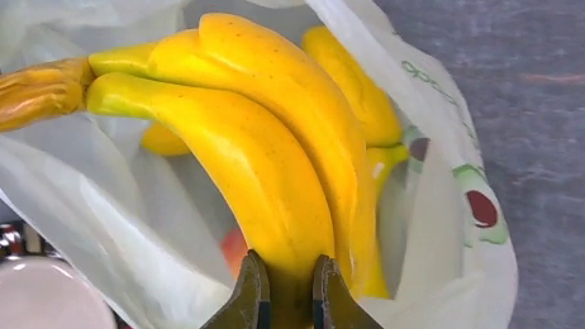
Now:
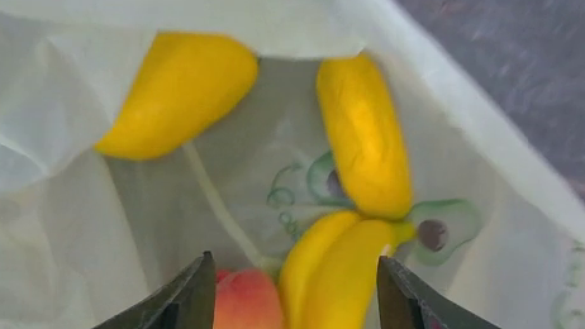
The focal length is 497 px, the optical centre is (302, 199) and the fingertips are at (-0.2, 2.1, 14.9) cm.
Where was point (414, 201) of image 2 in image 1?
[404, 127]
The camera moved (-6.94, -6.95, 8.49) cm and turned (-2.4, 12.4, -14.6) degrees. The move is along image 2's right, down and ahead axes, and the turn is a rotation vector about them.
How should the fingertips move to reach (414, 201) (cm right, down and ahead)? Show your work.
In image 1: (404, 127)
Lens distortion: small
Without the rotation = (404, 127) rotated by (2.4, -12.4, 14.6) degrees = (314, 122)
Parallax in x = 314 - 414 = -100 px
Pixels from centre = 314 - 302 = 12 px
Depth = (focal length * move right - pixels from centre * move ahead) / parallax = (497 * (-6.94) - 12 * 8.49) / (-100) = (-3449.18 - 101.88) / (-100) = -3551.06 / (-100) = 35.5 cm
Right of the camera = (x - centre x) * depth / focal length = (414 - 302) * 35.5 / 497 = 8.0 cm
Down from the camera = (y - centre y) * depth / focal length = (201 - 199) * 35.5 / 497 = 0.1 cm
Offset = (right, down, depth) - fingertips = (8.0, 0.1, 35.5) - (-0.2, 2.1, 14.9) = (8.2, -2.0, 20.6) cm
Would the fingertips close on that exact spot? no
